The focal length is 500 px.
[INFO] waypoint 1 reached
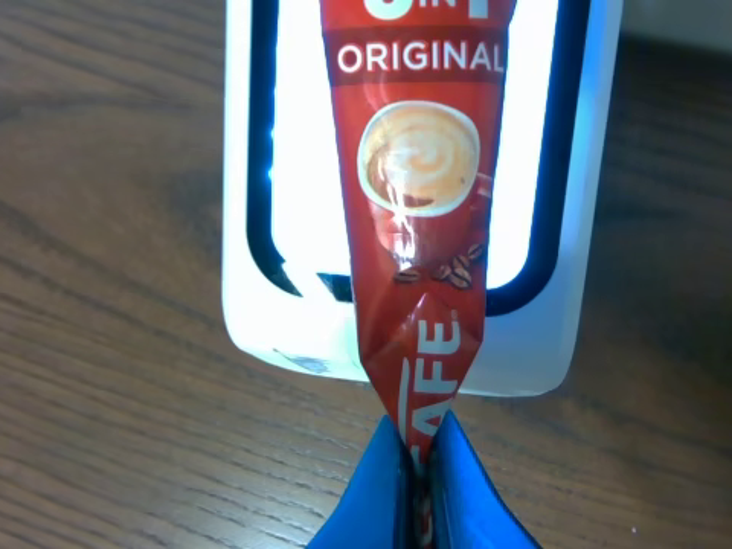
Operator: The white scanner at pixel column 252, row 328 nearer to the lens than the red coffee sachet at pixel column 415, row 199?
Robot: Nope.
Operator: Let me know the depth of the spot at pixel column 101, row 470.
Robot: 7.5 inches.
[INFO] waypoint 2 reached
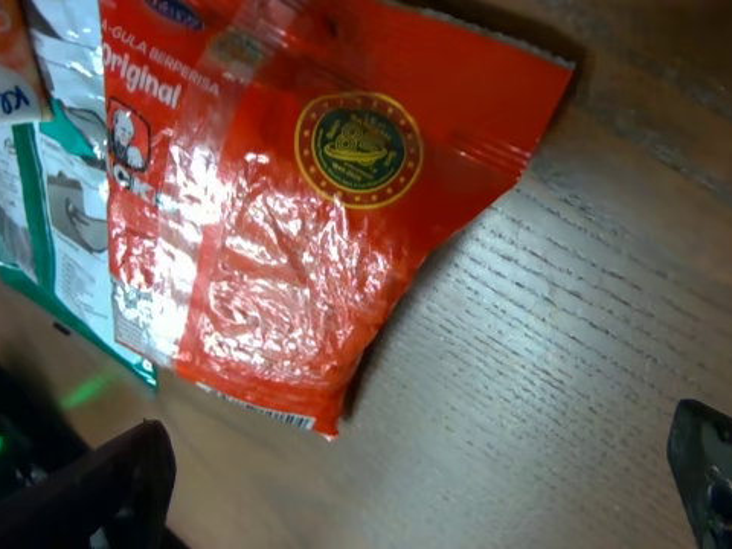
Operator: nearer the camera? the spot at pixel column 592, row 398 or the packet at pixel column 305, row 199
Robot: The packet at pixel column 305, row 199.
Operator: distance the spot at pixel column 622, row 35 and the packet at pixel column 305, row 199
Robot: 3.1 inches.
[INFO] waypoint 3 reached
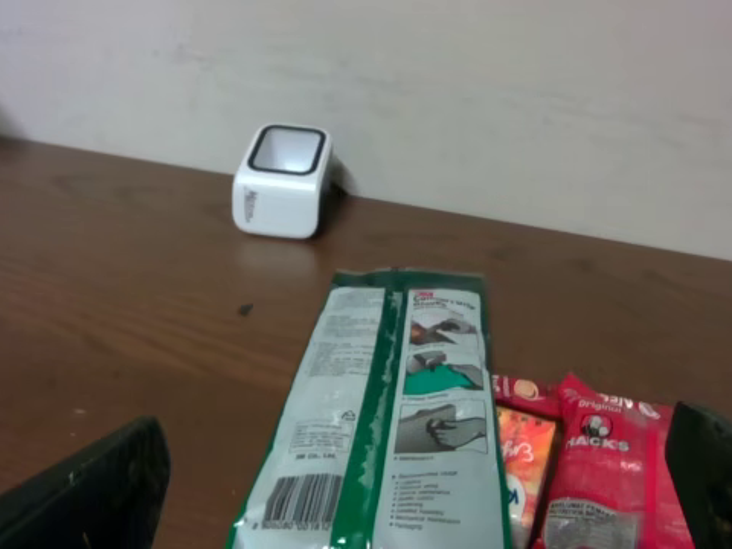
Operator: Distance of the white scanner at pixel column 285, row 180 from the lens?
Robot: 19.8 inches.
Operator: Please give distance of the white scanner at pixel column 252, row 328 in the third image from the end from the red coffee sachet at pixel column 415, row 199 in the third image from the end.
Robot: 2.7 inches.
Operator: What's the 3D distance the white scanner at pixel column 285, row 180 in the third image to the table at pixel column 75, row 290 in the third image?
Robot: 8.1 inches.
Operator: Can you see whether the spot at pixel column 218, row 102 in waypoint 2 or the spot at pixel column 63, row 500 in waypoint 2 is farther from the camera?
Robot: The spot at pixel column 218, row 102 in waypoint 2.
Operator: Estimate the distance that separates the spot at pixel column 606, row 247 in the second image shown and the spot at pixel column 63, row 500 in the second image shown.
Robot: 4.7 inches.
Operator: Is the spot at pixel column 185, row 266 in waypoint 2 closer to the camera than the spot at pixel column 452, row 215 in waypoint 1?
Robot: Nope.
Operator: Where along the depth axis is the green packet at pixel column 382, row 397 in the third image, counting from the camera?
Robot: 12.2 inches.
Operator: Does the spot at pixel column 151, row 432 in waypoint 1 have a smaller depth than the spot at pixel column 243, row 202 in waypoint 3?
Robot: Yep.
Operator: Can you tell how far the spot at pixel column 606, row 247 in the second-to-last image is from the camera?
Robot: 4.7 inches.
